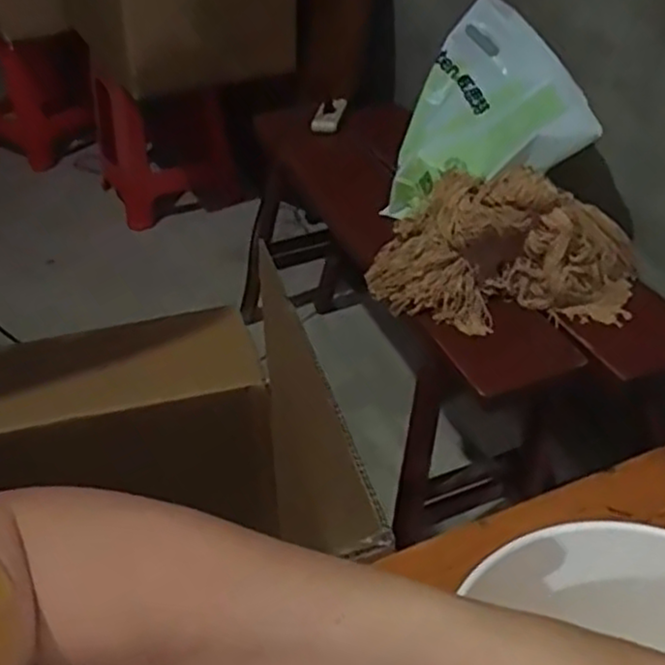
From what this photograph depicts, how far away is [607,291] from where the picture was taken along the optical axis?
3.383 ft

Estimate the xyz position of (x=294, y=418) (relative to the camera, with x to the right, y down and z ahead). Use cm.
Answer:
(-5.5, 12.5, 107.2)

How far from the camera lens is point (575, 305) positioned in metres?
1.01

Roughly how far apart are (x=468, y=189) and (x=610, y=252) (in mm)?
220

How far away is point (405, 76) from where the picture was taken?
1.67 meters

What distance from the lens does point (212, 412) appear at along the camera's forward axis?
1.02m

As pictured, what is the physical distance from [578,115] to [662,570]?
846 mm

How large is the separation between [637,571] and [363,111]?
4.334ft

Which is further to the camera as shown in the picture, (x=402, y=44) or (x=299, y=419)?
(x=402, y=44)

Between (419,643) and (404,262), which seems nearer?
(419,643)

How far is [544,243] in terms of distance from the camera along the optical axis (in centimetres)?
96.7

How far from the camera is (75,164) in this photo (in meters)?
2.63

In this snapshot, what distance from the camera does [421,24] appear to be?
1.55m

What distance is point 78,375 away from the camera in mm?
1059

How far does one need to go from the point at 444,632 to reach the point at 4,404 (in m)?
0.90

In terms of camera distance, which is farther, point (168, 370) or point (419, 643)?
point (168, 370)

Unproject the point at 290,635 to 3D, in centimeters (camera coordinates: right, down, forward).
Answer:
(-1.5, 10.9, 26.7)

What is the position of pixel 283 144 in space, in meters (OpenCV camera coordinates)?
(-0.101, -0.385, 1.503)

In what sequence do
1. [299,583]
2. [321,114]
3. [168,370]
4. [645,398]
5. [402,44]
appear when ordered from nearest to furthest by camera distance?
1. [299,583]
2. [645,398]
3. [168,370]
4. [321,114]
5. [402,44]

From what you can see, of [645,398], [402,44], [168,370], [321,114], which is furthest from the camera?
[402,44]

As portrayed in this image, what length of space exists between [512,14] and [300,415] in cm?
70.8

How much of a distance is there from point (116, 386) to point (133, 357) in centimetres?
6.5

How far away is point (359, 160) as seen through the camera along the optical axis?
1.58 m
